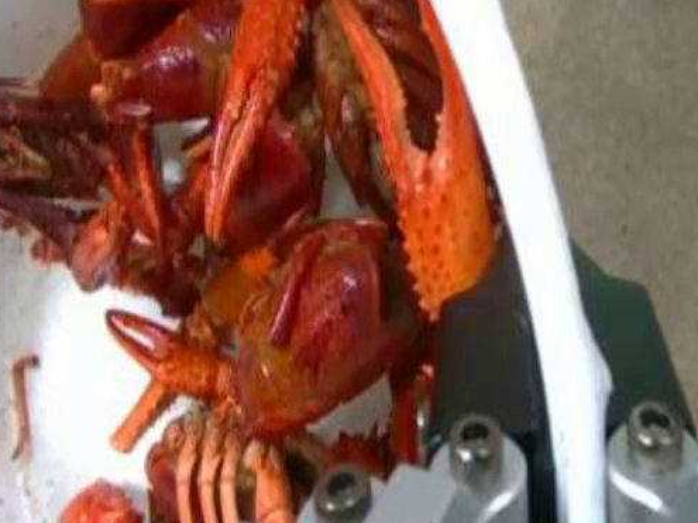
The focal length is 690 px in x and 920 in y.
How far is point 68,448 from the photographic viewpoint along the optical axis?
23.8 cm

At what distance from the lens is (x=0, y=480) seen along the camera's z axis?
9.27 inches

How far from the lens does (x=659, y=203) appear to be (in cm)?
65.2

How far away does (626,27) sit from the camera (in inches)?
26.01

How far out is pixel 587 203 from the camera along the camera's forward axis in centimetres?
69.2

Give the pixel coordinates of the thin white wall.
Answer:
(533,240)

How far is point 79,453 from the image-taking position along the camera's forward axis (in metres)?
0.24

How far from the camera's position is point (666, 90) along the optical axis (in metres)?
0.64
